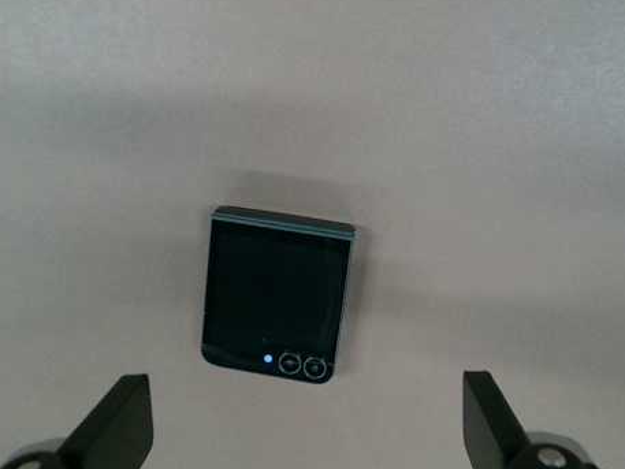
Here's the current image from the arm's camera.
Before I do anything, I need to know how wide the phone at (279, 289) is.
The true width of the phone at (279, 289) is 0.069 meters.
